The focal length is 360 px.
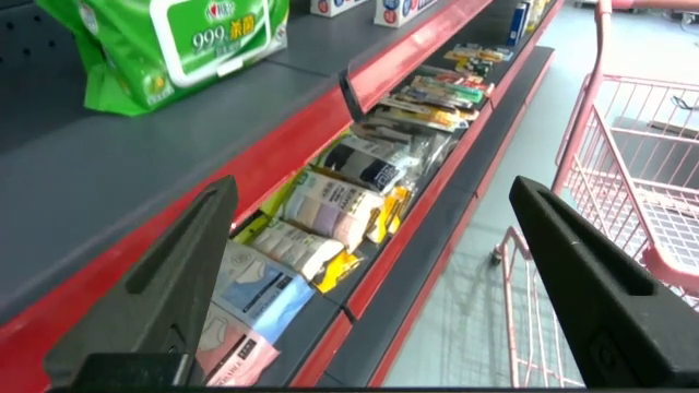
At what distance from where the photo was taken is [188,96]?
1.036 ft

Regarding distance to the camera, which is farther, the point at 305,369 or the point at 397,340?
the point at 397,340

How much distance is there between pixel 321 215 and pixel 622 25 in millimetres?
3526

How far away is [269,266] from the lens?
0.642 m

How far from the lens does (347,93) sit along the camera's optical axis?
33.3 cm

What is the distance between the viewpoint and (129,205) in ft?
0.694

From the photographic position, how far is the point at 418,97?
3.738ft

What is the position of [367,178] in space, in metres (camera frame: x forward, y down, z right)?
(0.727, -0.056, 0.041)

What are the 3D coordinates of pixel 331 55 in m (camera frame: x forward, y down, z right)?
(0.359, -0.152, -0.015)

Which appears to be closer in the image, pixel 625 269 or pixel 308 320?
pixel 625 269

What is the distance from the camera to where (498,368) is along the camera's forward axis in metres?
1.042

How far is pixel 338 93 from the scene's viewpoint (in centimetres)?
32.2

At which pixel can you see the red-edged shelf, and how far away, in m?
[163, 163], 0.243 m

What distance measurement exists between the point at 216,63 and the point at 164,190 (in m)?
0.148

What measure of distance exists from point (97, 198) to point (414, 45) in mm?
358

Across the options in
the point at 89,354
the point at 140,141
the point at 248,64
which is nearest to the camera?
the point at 89,354

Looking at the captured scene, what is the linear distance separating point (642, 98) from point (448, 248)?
1.814 metres

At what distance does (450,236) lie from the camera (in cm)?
119.8

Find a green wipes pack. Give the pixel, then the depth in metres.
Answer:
(175,45), 0.277 metres
